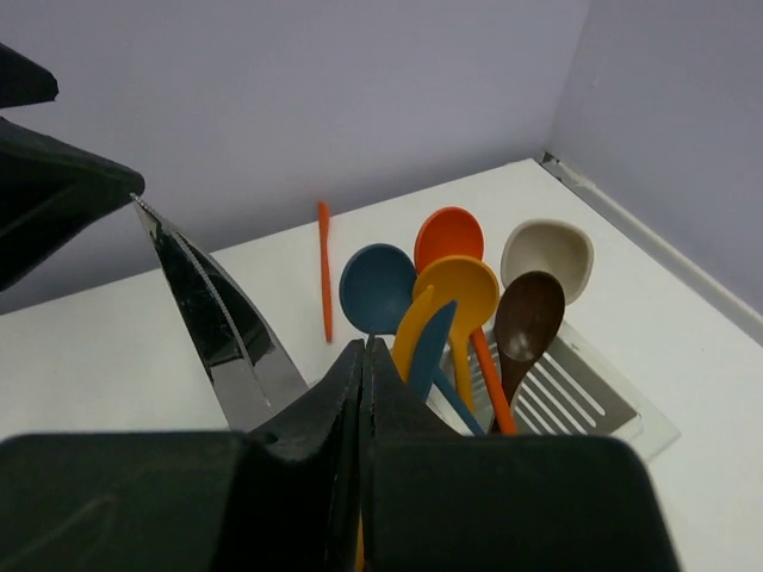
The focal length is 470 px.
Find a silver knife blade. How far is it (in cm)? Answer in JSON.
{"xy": [255, 378], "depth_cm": 19.5}
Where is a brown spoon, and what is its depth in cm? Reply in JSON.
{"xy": [531, 306], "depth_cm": 23.6}
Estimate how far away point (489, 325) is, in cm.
24.6
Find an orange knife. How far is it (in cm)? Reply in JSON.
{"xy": [324, 215], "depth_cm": 50.4}
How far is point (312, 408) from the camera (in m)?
0.09
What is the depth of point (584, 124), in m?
0.57
